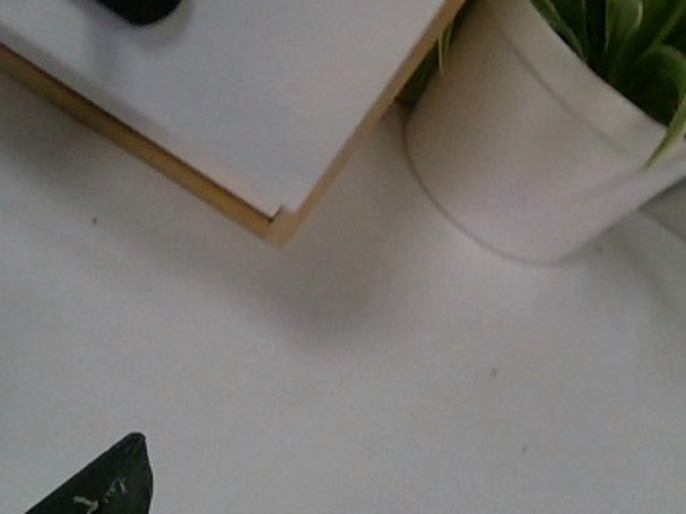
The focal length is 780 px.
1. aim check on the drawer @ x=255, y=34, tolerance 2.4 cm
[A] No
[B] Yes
[A] No
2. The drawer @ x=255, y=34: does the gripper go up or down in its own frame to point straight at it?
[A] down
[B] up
[B] up
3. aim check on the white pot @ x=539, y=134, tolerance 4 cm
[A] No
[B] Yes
[A] No
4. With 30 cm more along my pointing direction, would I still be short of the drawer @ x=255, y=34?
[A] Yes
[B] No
[B] No
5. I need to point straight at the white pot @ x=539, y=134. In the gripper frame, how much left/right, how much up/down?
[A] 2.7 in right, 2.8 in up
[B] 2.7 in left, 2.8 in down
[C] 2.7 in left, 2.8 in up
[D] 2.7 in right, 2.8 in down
[D] 2.7 in right, 2.8 in down
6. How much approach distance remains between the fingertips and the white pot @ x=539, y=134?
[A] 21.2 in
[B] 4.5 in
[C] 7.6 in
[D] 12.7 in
[D] 12.7 in
